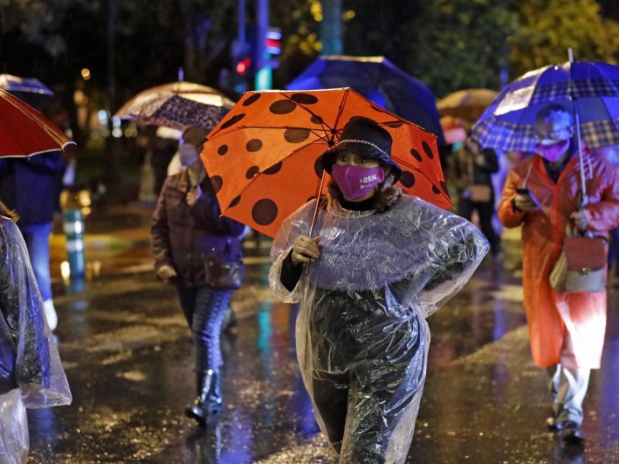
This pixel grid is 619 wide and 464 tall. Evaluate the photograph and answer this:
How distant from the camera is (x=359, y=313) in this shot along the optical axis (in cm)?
423

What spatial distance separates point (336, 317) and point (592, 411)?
3.31 meters

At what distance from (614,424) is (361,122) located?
334 centimetres

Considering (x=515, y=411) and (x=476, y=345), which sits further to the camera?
(x=476, y=345)

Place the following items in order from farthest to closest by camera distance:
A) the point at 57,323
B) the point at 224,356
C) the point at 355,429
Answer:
the point at 57,323 > the point at 224,356 > the point at 355,429

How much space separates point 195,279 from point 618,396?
2983 millimetres

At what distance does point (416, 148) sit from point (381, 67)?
18.2ft

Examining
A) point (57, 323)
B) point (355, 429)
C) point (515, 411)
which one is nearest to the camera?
point (355, 429)

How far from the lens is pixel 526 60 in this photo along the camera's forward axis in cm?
2963

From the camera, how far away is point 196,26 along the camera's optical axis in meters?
27.5

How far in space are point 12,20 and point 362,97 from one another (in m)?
17.2

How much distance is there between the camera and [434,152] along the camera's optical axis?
4.73m

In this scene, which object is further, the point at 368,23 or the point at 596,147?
the point at 368,23

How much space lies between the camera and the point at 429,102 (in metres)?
9.26

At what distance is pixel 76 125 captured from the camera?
37.0 m

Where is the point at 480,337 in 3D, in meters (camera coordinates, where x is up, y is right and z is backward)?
(-0.92, 1.49, -9.49)

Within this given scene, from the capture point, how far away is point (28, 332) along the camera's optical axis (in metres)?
4.48

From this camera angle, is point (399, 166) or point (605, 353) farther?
point (605, 353)

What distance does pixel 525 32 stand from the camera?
25.3m

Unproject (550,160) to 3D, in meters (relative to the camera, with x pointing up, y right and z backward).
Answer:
(0.42, 1.41, -6.34)

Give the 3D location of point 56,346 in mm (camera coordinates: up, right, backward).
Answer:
(-490, -1081, -4676)

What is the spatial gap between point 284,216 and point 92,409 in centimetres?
298

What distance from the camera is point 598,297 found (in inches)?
245
